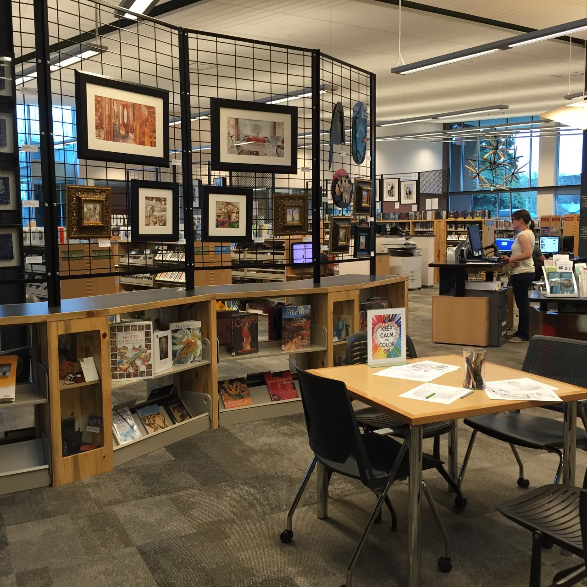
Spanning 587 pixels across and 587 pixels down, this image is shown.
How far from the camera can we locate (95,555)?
8.98 feet

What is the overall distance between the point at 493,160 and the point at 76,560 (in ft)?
48.0

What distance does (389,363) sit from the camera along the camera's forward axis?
3.14 m

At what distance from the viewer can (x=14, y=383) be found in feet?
11.1

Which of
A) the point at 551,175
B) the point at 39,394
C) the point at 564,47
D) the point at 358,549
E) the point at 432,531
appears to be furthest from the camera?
the point at 551,175

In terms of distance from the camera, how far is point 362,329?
5.36m

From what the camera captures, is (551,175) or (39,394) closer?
(39,394)

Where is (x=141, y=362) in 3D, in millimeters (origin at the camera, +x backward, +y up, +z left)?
(-3939, -459, 1007)

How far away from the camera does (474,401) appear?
2.49 meters

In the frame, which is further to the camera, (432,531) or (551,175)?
(551,175)

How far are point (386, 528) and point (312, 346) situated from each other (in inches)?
83.8

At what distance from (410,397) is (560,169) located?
65.1ft

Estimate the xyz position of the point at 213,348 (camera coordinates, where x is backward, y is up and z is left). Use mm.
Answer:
(-4441, -408, 593)

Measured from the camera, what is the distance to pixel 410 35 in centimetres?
920

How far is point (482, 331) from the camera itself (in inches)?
295

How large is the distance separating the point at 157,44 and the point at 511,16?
210 inches

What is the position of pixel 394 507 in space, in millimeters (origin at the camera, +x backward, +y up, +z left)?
(-3207, -1153, -544)

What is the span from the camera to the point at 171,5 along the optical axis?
7.74 metres

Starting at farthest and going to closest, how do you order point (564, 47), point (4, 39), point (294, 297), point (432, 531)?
point (564, 47) > point (294, 297) > point (4, 39) > point (432, 531)

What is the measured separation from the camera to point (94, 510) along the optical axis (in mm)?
3193

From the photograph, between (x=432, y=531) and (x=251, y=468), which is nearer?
(x=432, y=531)

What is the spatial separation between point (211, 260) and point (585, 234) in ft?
19.3

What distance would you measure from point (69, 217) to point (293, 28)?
627 cm
